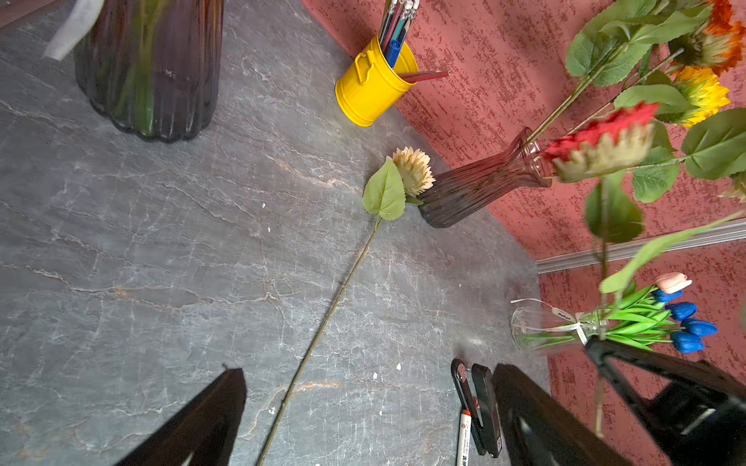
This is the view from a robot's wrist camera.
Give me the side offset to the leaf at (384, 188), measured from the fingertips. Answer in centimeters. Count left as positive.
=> -2.5
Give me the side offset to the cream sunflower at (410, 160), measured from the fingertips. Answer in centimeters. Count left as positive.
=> -7.1
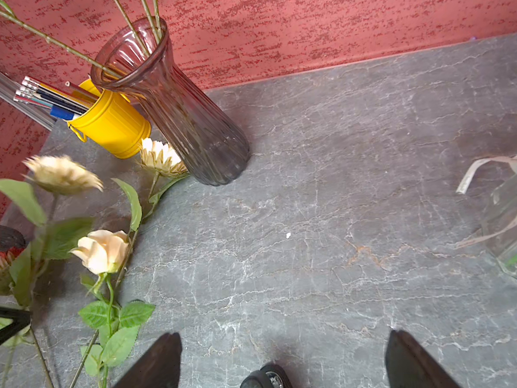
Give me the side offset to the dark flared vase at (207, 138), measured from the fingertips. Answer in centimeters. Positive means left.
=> +9.9
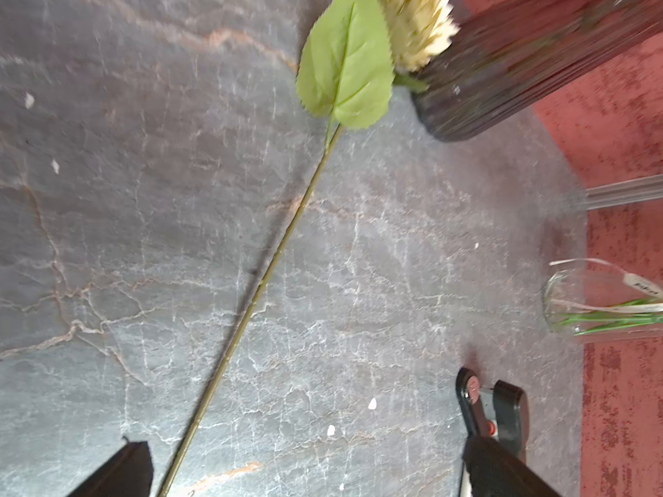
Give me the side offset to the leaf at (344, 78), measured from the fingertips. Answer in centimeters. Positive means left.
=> -2.6
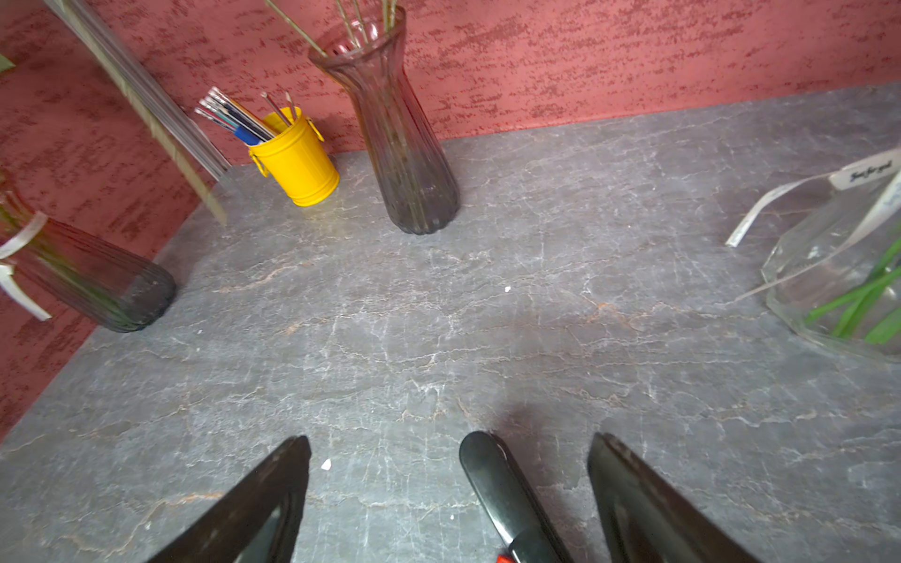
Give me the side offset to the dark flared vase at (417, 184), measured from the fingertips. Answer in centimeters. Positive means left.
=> +3.5
